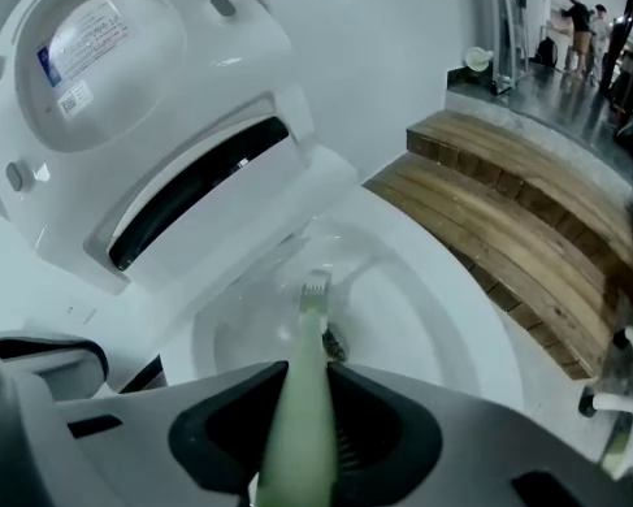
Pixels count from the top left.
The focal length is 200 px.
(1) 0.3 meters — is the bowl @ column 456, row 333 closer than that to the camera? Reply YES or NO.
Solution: YES
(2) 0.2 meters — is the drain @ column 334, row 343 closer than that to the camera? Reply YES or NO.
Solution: NO
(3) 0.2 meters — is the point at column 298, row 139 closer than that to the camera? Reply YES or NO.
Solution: NO
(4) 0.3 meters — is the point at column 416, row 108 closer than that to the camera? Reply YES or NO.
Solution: NO
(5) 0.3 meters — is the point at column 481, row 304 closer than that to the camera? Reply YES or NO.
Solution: YES
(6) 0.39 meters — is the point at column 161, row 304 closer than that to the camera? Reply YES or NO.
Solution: YES
